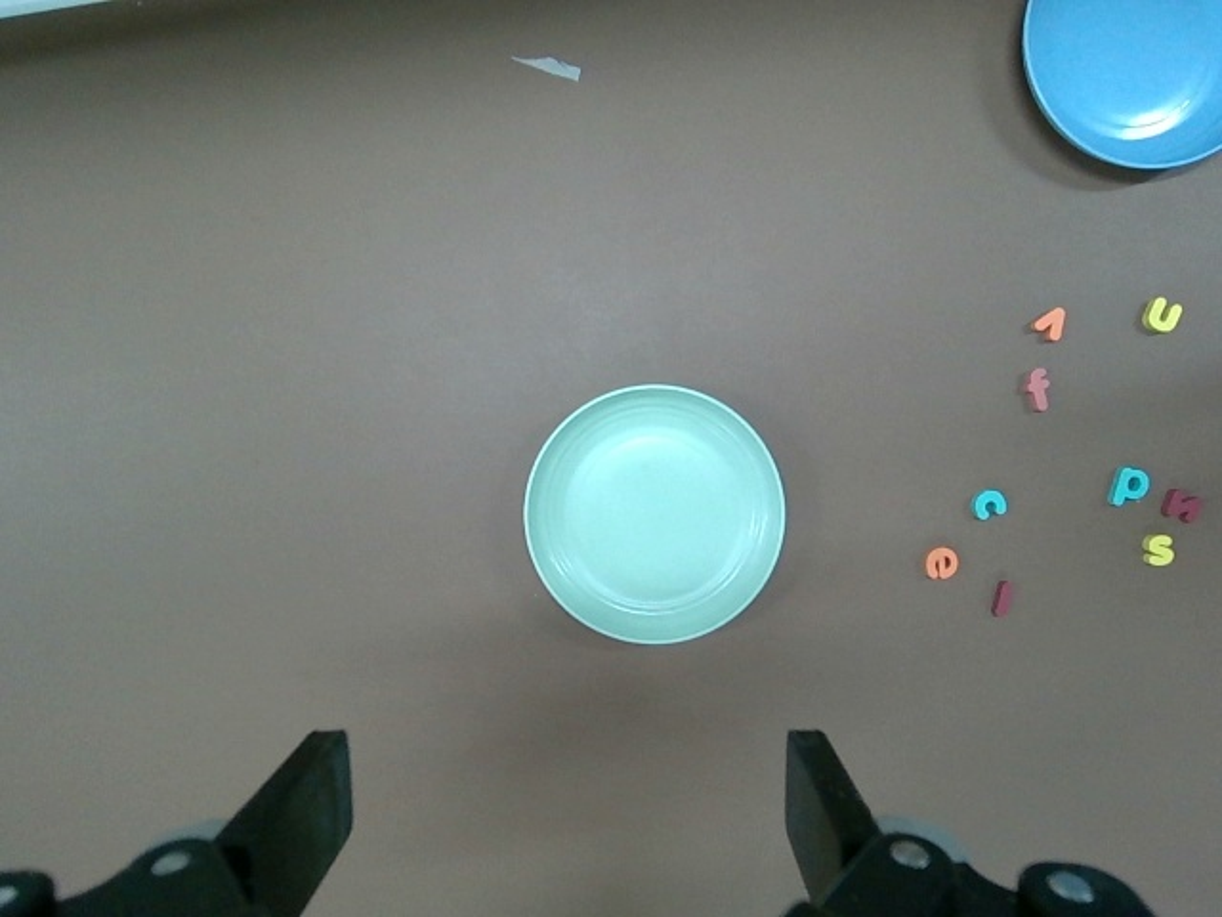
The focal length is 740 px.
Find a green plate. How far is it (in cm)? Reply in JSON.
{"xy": [655, 497], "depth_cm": 57.8}
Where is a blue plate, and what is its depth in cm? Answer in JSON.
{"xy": [1121, 71], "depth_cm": 56.5}
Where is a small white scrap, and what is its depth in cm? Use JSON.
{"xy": [548, 65], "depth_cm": 56.5}
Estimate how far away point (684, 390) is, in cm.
54.9
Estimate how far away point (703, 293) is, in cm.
57.6
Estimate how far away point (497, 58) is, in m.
0.565
